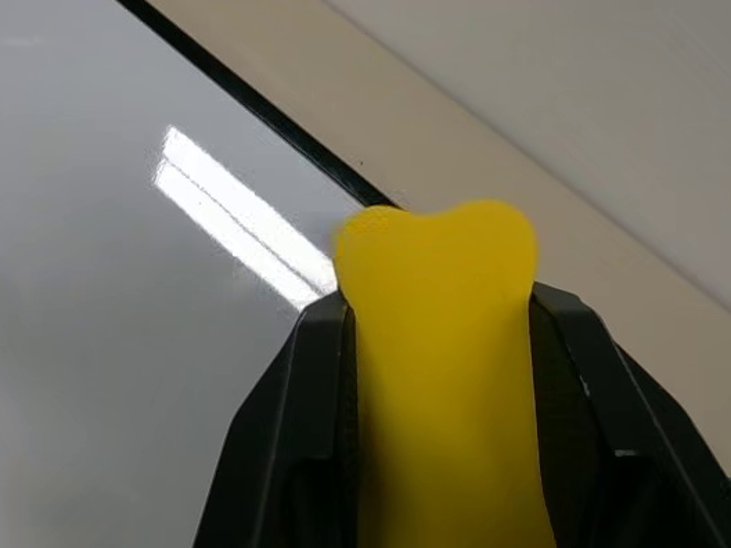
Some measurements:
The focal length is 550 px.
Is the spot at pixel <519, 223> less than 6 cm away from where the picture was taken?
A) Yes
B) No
B)
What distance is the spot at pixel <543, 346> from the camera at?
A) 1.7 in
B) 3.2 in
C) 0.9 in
B)
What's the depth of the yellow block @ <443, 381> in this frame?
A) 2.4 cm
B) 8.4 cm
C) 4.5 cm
B)
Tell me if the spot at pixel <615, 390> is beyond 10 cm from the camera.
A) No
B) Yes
A)
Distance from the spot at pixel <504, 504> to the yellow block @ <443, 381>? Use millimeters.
20 mm
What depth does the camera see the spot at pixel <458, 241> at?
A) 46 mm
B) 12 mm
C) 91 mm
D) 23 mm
C)
